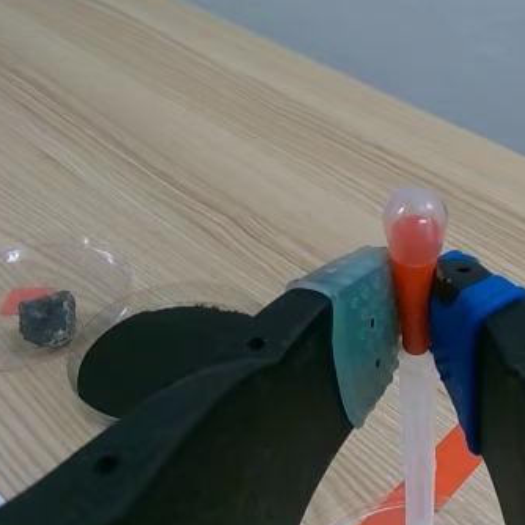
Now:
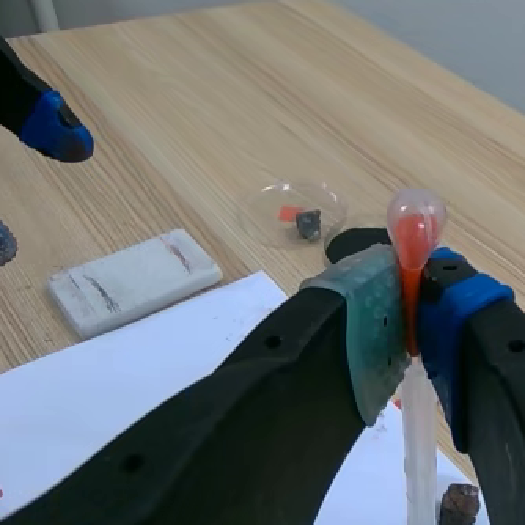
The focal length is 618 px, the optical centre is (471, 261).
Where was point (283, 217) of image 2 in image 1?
[9, 309]
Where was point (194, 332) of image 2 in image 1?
out of view
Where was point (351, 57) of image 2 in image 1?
[169, 52]
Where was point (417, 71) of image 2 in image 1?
[265, 64]
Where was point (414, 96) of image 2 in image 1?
[259, 96]
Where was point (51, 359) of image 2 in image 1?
out of view
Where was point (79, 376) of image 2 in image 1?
out of view
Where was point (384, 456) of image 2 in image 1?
out of view
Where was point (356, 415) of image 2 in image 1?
on the gripper
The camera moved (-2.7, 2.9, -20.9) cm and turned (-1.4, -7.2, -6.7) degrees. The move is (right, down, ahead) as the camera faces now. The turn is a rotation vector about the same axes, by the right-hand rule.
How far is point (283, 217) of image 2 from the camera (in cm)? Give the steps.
In image 1: (9, 309)
Lens distortion: too large to triangulate
Estimated depth: about 54.0 cm
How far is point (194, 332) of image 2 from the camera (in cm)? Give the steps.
In image 1: out of view, so can't triangulate
Estimated depth: about 43.0 cm
